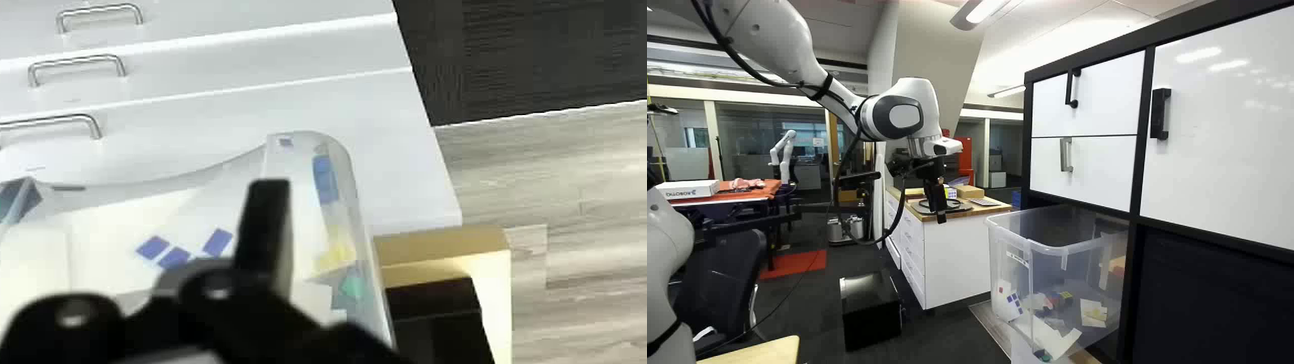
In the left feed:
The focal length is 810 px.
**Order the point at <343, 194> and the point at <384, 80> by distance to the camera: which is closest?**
the point at <343, 194>

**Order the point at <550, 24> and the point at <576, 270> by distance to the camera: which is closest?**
the point at <550, 24>

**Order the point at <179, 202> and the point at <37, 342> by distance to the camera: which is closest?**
the point at <37, 342>

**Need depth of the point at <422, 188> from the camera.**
approx. 26.9 inches

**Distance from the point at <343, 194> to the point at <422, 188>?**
approx. 9.9 inches

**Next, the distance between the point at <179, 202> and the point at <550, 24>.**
approx. 44.9 inches

